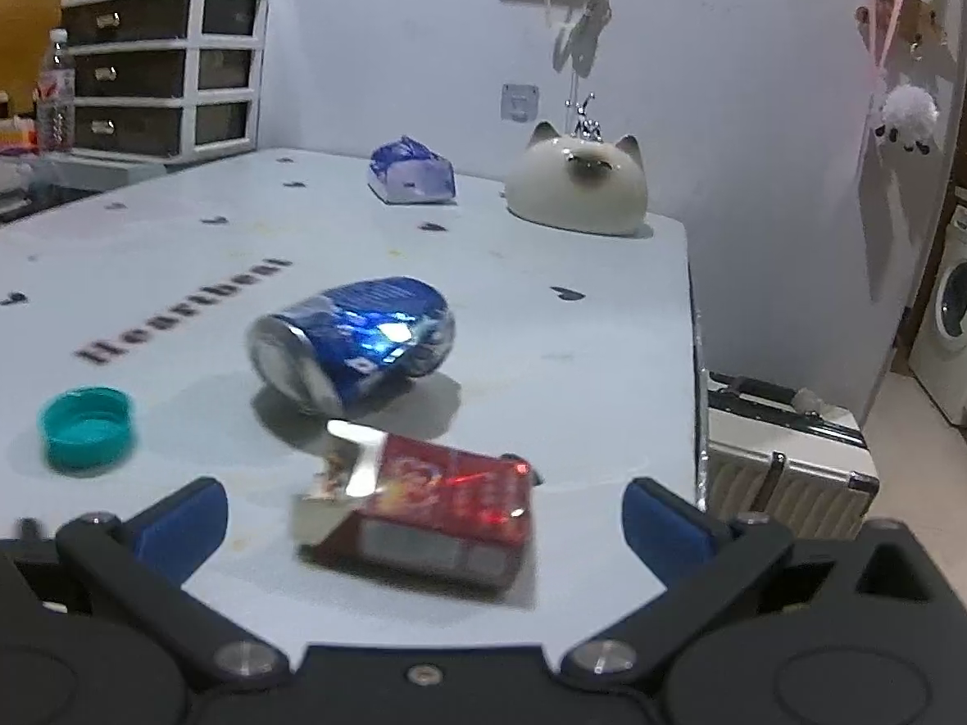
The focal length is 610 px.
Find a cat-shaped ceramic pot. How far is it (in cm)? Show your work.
Pixel: (577, 187)
Edge pixels: (511, 168), (648, 194)
Apparent span = √((648 − 511)² + (194 − 168)²) = 139 px
Physical span ≈ 16.8 cm
Depth = focal length × physical span / apparent span = 610 × 16.8 / 139 = 73.7 cm
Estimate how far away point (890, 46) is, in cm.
59.8
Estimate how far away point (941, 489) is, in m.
1.435
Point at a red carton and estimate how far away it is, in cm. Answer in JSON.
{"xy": [425, 514], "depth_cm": 21.6}
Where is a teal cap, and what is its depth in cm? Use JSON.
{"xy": [89, 428], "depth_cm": 27.0}
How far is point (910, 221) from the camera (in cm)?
68.5
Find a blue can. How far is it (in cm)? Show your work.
Pixel: (356, 342)
Edge pixels: (265, 384), (450, 308)
Apparent span = √((450 − 265)² + (384 − 308)²) = 200 px
Physical span ≈ 10.3 cm
Depth = focal length × physical span / apparent span = 610 × 10.3 / 200 = 31.4 cm
